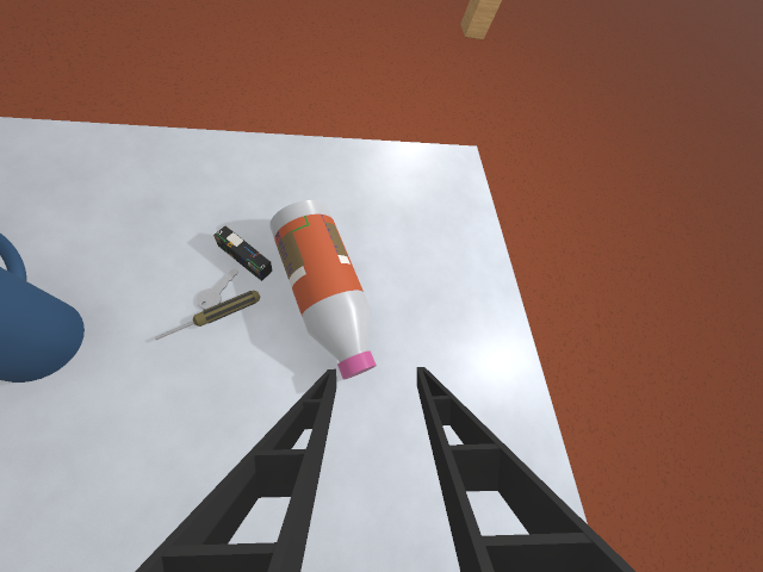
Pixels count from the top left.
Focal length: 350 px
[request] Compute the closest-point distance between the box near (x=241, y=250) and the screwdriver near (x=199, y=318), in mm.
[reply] 13
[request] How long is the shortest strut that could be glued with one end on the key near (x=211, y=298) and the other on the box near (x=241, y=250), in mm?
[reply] 6
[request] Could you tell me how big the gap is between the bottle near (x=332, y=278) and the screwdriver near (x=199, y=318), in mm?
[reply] 30
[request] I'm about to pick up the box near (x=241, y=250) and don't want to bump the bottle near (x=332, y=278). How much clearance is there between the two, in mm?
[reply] 9
